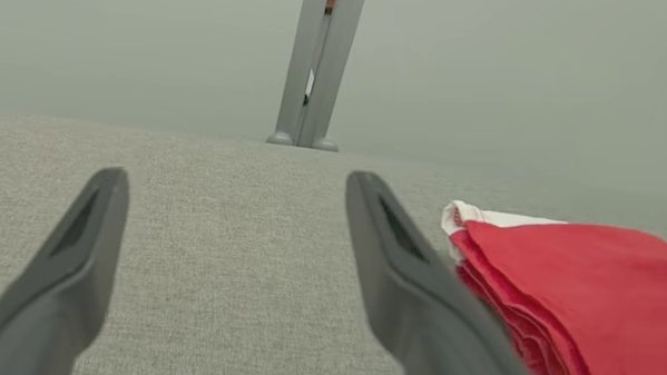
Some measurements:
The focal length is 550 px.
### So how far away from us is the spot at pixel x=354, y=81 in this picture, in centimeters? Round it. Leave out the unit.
79

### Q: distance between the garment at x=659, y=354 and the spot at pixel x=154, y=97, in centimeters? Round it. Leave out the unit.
64

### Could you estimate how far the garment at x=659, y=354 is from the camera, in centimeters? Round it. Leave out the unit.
27

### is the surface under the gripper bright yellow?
No, the surface is grey.

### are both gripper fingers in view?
Yes, both are visible.

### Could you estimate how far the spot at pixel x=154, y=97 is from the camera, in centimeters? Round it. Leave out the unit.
74

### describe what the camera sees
A gripper with two grey fingers is over a grey textured surface, with folded red and white cloth on the right and a grey metal stand at the back.

